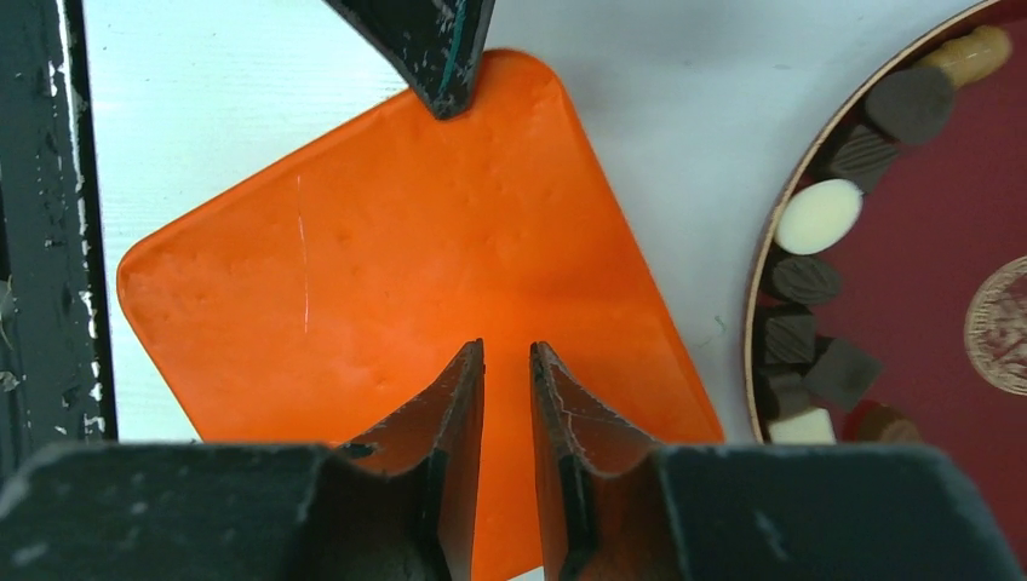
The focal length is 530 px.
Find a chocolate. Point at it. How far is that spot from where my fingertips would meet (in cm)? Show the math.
Where the fingertips would meet: at (505, 351), depth ~ 15.0 cm
Chocolate: at (911, 99), depth ~ 21.9 cm
Ahead = object depth - fingertip depth = 21.9 - 15.0 = 6.9 cm
Right of the fingertips ~ 17.1 cm
Down from the fingertips ~ -9.8 cm
Distance = sqrt(ahead**2 + right**2 + down**2) = sqrt(6.9**2 + 17.1**2 + (-9.8)**2) = 20.9 cm
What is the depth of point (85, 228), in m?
0.255
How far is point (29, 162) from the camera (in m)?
0.252
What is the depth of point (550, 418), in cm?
9.4
